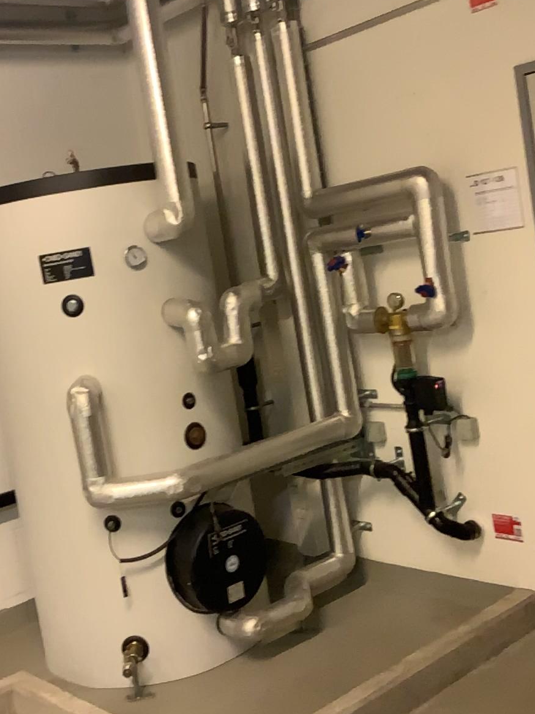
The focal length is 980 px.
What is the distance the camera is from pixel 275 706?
3348mm

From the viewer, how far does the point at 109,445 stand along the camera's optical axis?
3.68 m

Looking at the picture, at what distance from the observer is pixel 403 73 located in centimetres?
373

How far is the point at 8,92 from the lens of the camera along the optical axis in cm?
458

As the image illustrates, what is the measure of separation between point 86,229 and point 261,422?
1.39 m

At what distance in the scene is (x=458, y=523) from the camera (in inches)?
158

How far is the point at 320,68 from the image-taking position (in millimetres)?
4020

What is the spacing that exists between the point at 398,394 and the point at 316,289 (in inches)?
22.8

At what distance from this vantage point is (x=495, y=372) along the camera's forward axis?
3720 millimetres

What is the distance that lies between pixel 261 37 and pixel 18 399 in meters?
1.80

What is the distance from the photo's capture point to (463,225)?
366 centimetres

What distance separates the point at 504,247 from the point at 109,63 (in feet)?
7.86

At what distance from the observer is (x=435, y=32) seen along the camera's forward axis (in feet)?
11.8

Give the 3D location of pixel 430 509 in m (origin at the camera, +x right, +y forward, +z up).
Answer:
(0.67, 4.11, -0.63)

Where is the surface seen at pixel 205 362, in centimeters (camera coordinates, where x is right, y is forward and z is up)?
(-24, 381, -2)

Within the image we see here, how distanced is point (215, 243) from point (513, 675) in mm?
2247

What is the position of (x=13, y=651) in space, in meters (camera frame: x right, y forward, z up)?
(-1.11, 4.24, -1.28)
